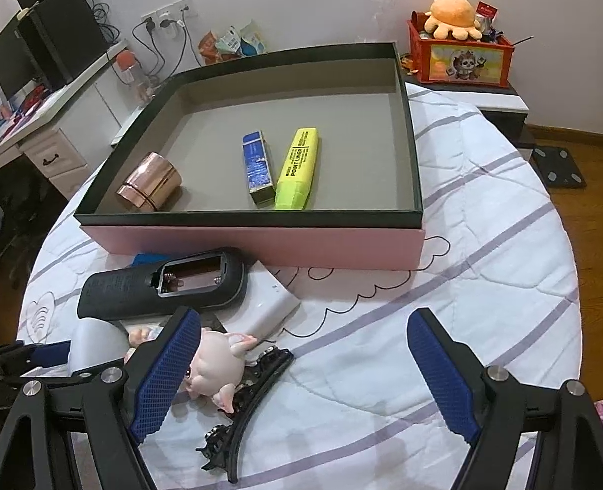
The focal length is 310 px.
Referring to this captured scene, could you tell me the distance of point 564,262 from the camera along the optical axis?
0.555 ft

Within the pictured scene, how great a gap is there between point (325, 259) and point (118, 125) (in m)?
1.223

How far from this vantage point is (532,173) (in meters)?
0.217

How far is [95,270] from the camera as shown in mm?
260

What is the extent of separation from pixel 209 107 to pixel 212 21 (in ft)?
2.931

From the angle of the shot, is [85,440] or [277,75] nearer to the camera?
[85,440]

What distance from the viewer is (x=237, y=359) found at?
0.165 meters

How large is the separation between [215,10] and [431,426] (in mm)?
1282

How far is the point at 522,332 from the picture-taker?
0.153 metres

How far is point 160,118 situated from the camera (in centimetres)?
33.0

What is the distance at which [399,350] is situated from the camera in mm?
171

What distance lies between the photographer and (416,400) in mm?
152

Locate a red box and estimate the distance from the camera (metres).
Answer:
(463,58), 0.733 metres

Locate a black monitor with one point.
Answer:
(12, 57)

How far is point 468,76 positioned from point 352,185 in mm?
881

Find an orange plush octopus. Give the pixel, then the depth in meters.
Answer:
(453,15), 0.654 meters

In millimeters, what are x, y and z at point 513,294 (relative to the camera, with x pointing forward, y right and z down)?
(169, 140, 34)

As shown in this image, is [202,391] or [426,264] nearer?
[202,391]

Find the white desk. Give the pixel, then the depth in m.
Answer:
[57,123], 0.736 m

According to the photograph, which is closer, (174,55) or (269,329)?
(269,329)

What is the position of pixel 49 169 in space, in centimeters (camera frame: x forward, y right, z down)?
(89.1, -99.4, -28.4)
